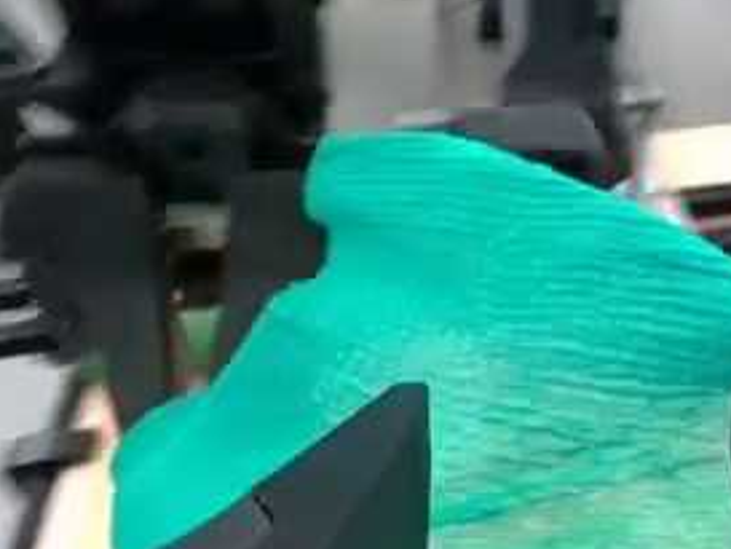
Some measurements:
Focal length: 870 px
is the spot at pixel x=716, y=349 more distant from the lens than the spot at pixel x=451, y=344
no
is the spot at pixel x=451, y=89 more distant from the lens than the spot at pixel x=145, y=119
yes
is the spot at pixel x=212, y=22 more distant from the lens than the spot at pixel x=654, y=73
no
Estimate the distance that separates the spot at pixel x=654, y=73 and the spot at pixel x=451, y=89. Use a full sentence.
Taking depth into account, the spot at pixel x=654, y=73 and the spot at pixel x=451, y=89 are 59.5 centimeters apart.
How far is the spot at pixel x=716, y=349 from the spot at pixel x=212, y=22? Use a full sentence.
The distance of the spot at pixel x=716, y=349 from the spot at pixel x=212, y=22 is about 12.6 centimeters.
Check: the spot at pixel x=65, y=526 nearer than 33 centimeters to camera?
no
